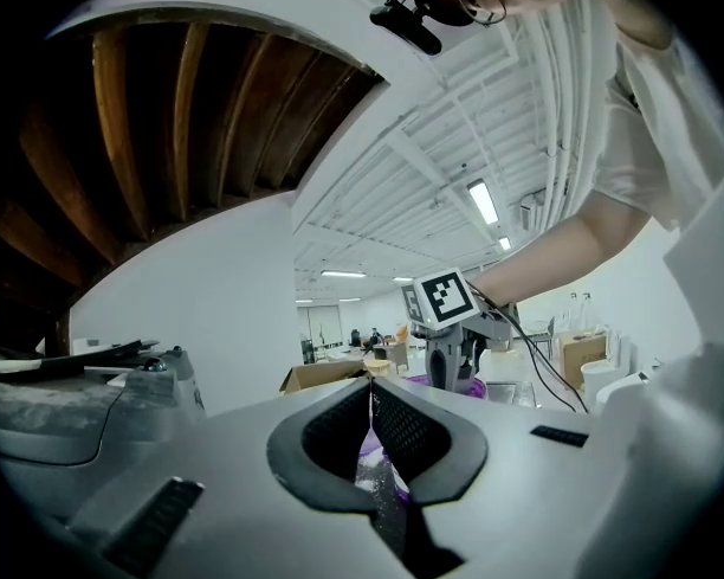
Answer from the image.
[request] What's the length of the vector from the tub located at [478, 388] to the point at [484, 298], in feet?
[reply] 0.4
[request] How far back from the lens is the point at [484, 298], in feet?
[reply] 0.8
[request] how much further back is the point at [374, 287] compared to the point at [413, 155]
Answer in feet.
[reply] 12.4
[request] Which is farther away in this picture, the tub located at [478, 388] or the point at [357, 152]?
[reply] point at [357, 152]
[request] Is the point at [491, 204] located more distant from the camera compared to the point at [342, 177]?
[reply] yes
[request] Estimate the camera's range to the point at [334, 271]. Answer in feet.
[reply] 12.8
